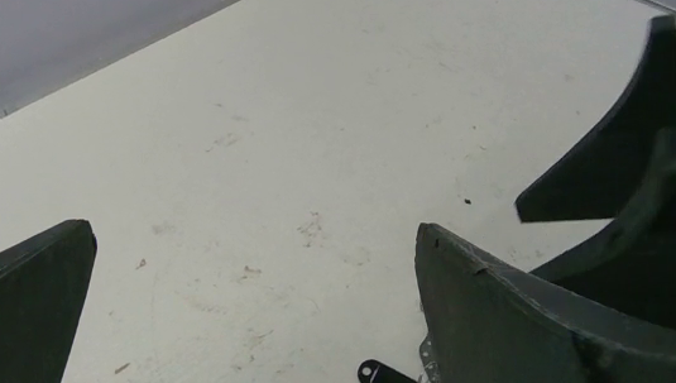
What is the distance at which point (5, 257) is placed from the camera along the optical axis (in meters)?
0.104

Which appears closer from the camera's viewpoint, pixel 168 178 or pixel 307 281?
pixel 307 281

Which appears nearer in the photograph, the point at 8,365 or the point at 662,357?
the point at 662,357

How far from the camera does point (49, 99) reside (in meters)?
0.604

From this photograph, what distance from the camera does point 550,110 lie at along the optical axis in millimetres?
585

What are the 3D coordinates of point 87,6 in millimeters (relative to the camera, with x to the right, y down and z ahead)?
(-304, -224, 624)

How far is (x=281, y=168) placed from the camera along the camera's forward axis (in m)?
0.535

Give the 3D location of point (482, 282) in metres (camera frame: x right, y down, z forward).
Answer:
(0.027, 0.017, 0.107)

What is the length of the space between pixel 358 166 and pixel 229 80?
198 mm

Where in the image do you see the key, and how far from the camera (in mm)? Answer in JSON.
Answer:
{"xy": [388, 382], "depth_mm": 404}

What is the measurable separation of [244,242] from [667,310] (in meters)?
0.331

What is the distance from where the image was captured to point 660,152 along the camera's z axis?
192mm

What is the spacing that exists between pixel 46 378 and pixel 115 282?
0.366 meters

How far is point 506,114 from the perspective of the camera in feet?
1.908

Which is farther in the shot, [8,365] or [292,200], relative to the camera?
[292,200]

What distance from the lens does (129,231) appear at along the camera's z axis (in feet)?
1.598

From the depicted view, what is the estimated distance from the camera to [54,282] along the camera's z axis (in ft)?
0.384

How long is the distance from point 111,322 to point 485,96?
432mm
